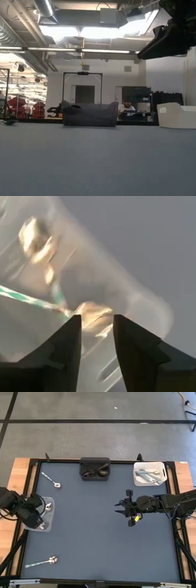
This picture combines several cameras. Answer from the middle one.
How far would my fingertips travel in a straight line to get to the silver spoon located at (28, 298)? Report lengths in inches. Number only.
6.4
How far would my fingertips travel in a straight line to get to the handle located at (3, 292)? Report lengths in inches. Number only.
6.9
